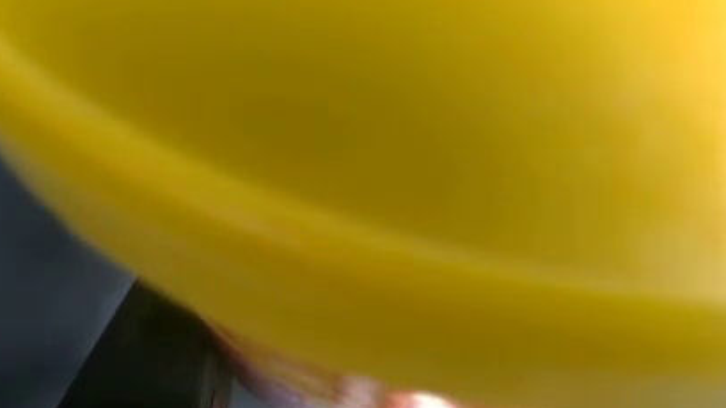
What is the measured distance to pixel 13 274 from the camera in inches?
9.38

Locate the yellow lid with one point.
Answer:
(471,114)

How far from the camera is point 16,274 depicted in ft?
0.783

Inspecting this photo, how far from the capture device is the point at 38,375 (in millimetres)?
223

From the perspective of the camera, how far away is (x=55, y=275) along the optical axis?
24.3cm
